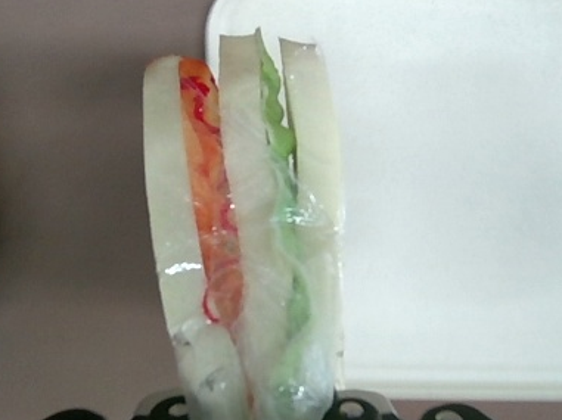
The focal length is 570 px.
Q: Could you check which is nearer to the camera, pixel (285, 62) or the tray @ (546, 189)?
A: Pixel (285, 62).
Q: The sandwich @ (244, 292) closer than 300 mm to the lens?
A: Yes.
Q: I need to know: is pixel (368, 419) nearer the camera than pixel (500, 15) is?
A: Yes.
